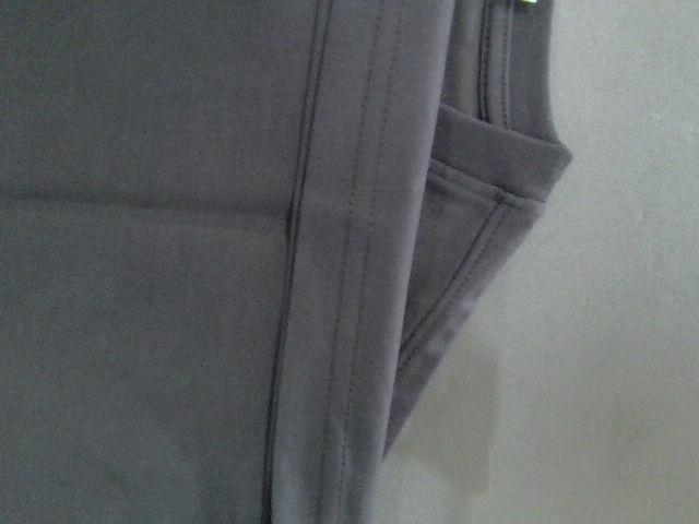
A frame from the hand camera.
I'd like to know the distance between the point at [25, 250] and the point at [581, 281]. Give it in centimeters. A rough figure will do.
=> 17 cm
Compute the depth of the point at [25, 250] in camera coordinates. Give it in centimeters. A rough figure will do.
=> 14 cm
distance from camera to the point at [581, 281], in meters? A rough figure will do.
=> 0.17 m
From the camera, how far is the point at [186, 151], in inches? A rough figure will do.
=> 6 in
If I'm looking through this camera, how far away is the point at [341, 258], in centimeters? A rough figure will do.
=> 15 cm
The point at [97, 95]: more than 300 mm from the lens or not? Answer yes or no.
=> no
